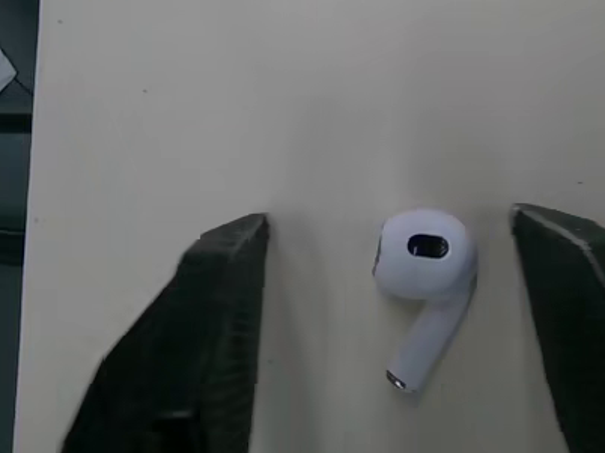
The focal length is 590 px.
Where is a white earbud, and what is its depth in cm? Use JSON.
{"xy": [426, 261], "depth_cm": 9.6}
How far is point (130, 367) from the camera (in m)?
0.068
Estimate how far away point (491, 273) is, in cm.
10.3
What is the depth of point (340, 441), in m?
0.107
